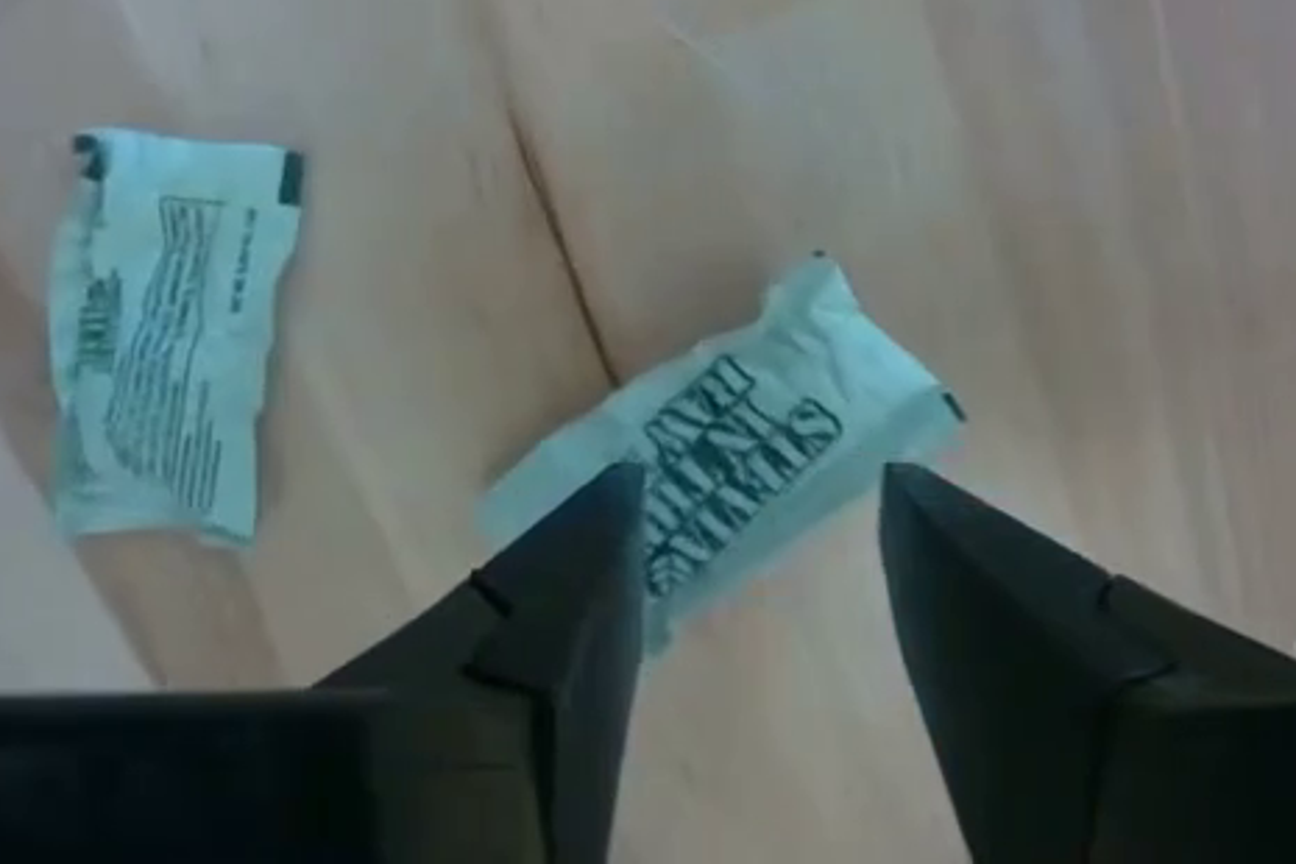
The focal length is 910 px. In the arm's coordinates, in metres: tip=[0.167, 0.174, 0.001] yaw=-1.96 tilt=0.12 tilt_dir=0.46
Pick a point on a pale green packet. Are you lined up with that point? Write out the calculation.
Pale green packet: pixel (767, 422)
Going straight down, the gripper lands at: (784, 506)
Gap right in the picture ≈ -0.002 m
Gap up in the picture ≈ 0.011 m
Picture right, in the arm's axes = (cos(yaw), sin(yaw)) = (cos(-1.96), sin(-1.96)) = (-0.379, -0.925)
Picture up, in the arm's axes = (-sin(yaw), cos(yaw)) = (0.925, -0.379)
Move = gap right * picture right + gap up * picture up = -0.002 * (-0.379, -0.925) + 0.011 * (0.925, -0.379) = (0.011, -0.002) m
Goal = tip + move = (0.167, 0.174) + (0.011, -0.002) = (0.178, 0.172) m
Length of the move = sqrt(0.011^2 + (-0.002)^2) = 0.011 m
Lined up (within 0.02 m)? 0.011 < 0.02, so yes
